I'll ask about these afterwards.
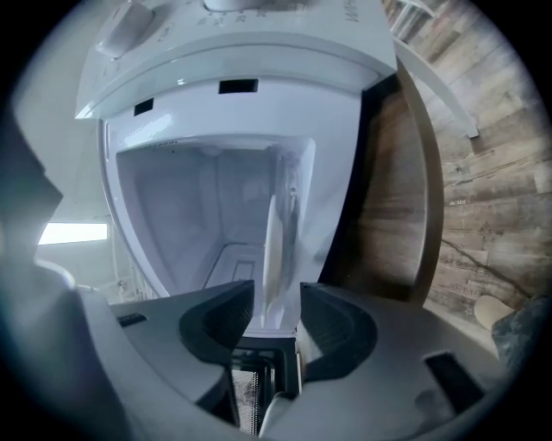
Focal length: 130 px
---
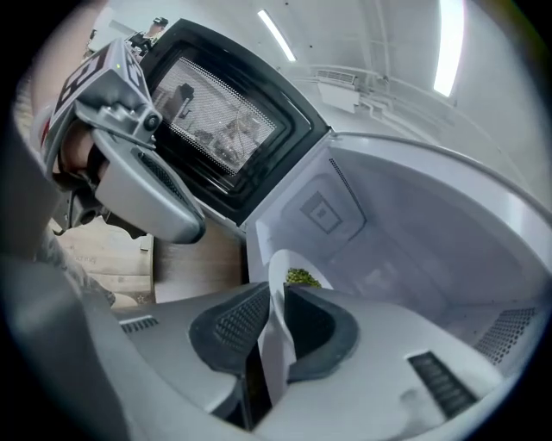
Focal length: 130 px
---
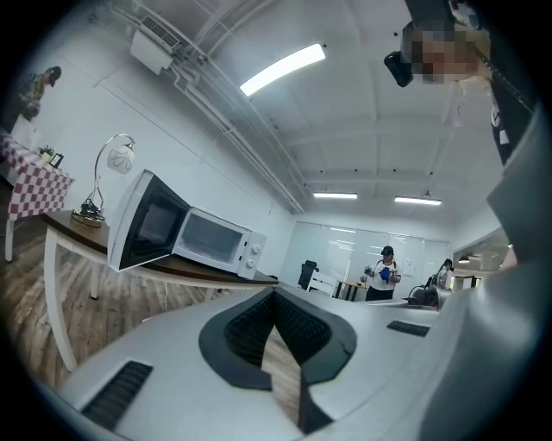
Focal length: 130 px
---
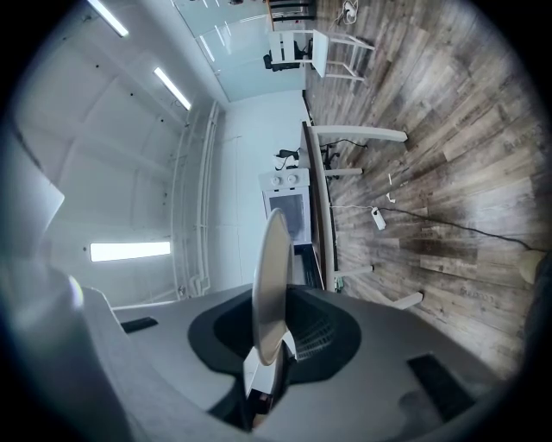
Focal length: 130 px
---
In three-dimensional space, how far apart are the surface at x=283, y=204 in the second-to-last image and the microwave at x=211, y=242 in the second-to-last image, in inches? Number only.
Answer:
153.6
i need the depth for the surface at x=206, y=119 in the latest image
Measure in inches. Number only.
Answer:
118.9
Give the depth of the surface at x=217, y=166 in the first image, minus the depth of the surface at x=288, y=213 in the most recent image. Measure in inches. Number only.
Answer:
-16.1
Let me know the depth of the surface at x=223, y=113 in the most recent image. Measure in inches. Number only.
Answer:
130.7
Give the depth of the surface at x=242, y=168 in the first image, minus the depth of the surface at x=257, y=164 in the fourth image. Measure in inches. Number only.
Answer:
-104.2
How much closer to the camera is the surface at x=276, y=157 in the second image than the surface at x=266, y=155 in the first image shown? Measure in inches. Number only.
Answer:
4.4
